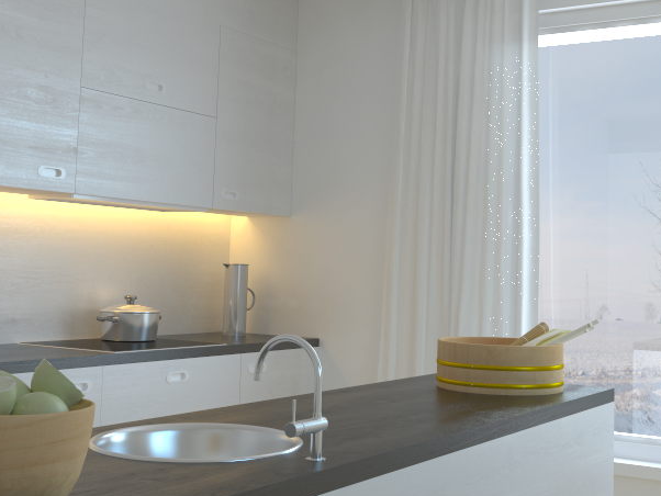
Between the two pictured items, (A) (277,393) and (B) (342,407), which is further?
(A) (277,393)

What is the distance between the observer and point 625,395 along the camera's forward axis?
406 centimetres

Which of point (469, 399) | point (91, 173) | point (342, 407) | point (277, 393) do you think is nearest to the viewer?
point (342, 407)

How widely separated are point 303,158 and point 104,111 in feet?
4.19

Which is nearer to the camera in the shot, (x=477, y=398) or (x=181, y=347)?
(x=477, y=398)

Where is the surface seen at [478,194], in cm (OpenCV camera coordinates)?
(65, -24, 427)

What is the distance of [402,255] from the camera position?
4503 millimetres

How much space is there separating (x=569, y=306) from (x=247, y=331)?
171cm

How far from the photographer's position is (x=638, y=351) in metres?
4.03

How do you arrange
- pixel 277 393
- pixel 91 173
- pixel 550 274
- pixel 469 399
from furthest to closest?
pixel 277 393 → pixel 550 274 → pixel 91 173 → pixel 469 399

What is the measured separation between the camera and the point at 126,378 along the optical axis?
376 cm

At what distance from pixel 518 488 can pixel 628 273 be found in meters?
1.96

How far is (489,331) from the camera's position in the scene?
4.20 metres

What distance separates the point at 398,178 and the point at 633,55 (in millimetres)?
1186

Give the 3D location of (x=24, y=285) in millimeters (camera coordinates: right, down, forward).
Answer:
(-1256, 153, 4081)

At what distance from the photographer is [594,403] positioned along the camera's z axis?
2.81 meters

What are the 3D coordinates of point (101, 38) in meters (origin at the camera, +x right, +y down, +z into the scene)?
(-0.91, -0.83, 3.87)

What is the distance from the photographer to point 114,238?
448 centimetres

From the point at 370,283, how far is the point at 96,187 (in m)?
1.43

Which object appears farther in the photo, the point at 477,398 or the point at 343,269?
the point at 343,269

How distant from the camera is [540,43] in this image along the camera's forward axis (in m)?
4.32

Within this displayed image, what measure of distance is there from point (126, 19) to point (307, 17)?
1.22 m

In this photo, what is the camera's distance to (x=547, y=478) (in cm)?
250
